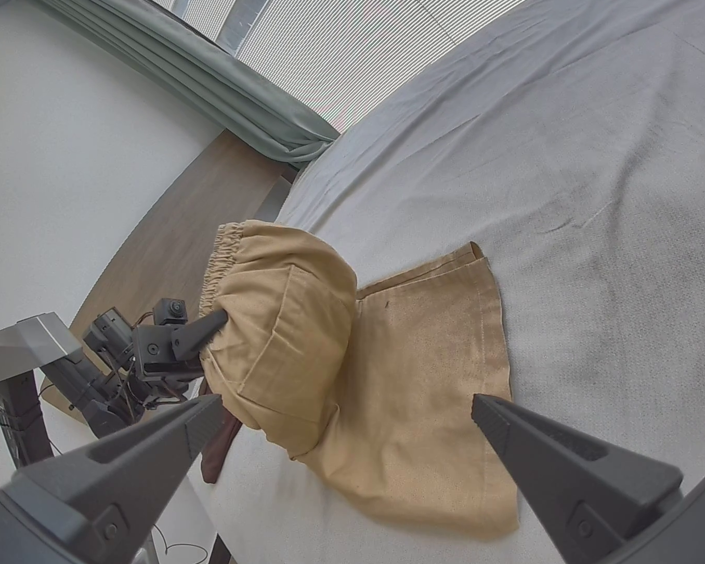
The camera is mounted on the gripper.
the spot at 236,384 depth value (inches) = 7.9
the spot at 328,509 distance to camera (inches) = 9.4
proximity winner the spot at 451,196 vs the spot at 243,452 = spot at 451,196
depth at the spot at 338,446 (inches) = 10.3
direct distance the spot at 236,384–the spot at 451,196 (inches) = 13.5
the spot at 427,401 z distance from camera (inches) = 9.1
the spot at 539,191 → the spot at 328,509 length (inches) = 15.8
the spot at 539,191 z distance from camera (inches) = 9.4
